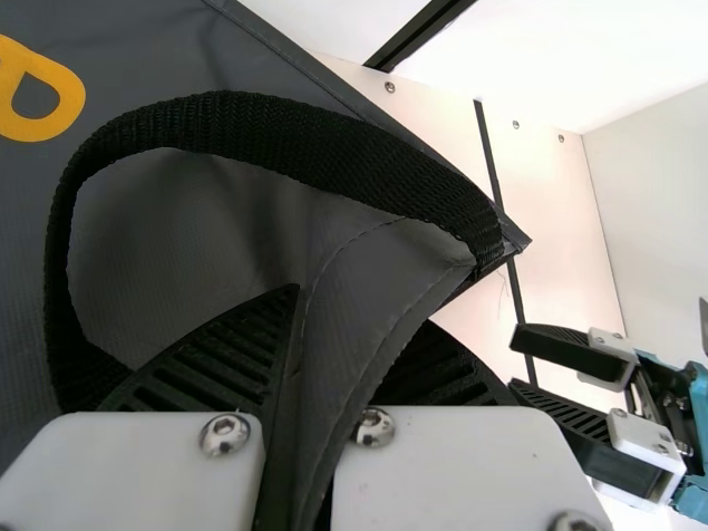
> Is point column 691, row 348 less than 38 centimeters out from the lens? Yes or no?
No.
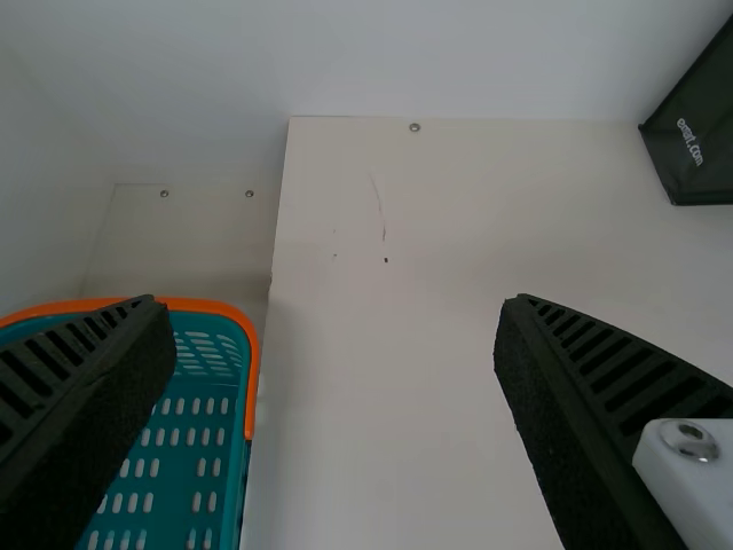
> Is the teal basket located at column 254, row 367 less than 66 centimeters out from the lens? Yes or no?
Yes.
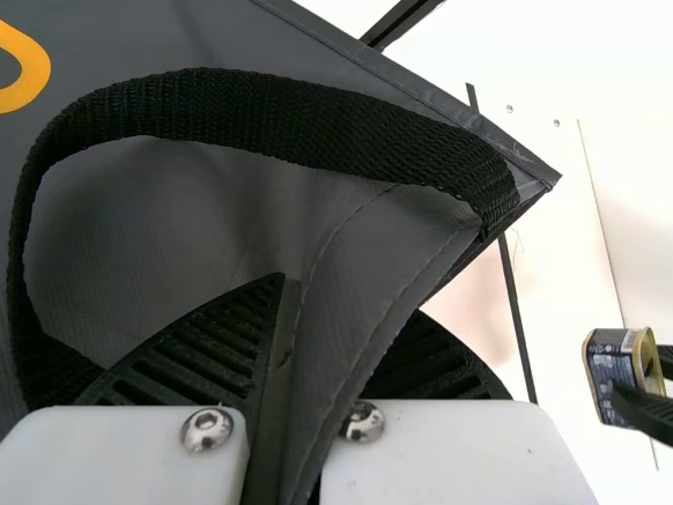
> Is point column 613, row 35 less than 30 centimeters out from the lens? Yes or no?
No.
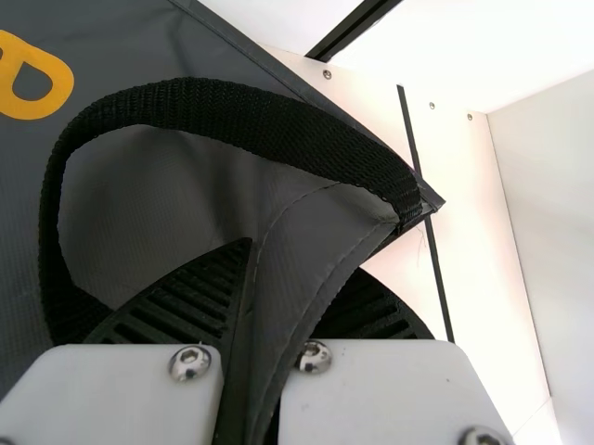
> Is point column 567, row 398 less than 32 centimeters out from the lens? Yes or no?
No.
